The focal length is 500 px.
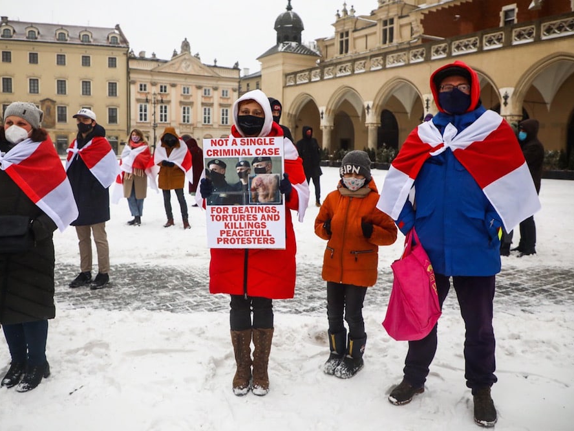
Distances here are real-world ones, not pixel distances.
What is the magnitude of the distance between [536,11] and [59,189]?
1056 inches

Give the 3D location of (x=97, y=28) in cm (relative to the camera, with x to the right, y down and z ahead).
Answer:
(-2231, -2193, 5848)

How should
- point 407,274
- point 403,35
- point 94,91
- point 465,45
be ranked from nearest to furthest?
1. point 407,274
2. point 465,45
3. point 403,35
4. point 94,91

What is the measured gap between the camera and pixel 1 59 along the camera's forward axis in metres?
55.5

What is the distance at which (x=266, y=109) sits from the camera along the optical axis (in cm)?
315

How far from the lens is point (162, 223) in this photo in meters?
10.2

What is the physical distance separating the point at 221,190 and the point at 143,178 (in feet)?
23.6

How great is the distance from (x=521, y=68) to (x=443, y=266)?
68.5 feet

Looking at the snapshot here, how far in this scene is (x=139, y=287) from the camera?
5.70m

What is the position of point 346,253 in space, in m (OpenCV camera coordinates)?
(0.40, 0.26, 3.40)

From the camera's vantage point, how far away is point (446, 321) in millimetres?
4615

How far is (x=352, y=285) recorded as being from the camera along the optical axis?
343cm

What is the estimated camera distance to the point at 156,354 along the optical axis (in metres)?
3.83

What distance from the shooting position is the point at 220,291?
10.6 ft

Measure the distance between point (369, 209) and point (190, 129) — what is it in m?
61.5

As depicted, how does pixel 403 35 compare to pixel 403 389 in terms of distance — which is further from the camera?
pixel 403 35

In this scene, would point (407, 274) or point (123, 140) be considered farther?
point (123, 140)

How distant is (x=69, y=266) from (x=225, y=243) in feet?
13.9

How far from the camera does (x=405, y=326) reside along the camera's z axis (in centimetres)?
298

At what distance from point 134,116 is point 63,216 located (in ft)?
196

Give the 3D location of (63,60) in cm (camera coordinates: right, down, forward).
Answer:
(-2546, -1765, 5658)

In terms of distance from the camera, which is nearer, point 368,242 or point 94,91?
point 368,242

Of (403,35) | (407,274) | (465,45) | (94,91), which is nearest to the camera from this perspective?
(407,274)
